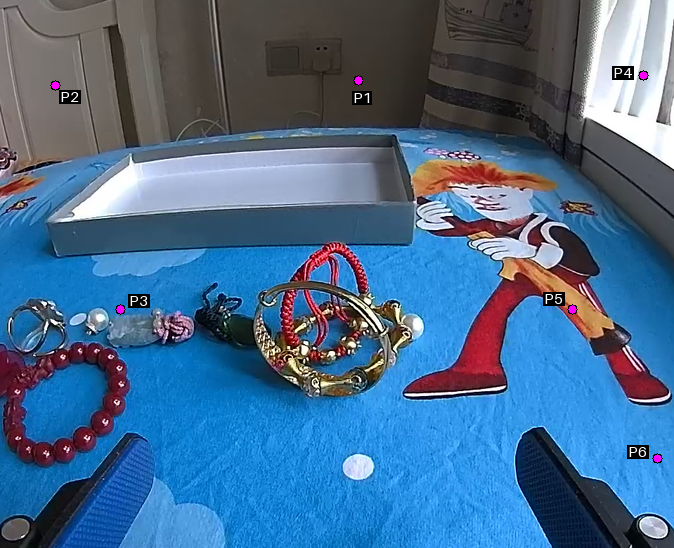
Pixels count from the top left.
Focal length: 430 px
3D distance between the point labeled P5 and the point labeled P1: 870 millimeters
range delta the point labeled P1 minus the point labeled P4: 505 millimeters
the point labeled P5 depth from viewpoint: 240 millimeters
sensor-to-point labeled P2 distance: 883 millimeters
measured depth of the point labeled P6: 148 millimeters
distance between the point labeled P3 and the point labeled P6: 316 millimeters
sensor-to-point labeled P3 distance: 254 millimeters
